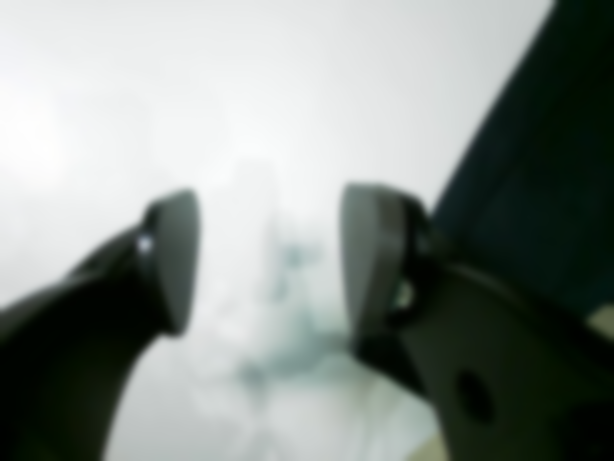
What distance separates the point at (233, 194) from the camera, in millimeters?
220 millimetres

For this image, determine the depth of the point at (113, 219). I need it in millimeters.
216 millimetres

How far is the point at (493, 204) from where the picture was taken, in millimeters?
248 millimetres

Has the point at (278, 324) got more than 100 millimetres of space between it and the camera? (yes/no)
yes

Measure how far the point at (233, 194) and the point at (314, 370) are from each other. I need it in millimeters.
135 millimetres

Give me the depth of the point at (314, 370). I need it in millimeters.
246 millimetres

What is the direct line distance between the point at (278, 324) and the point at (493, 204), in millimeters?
168 millimetres

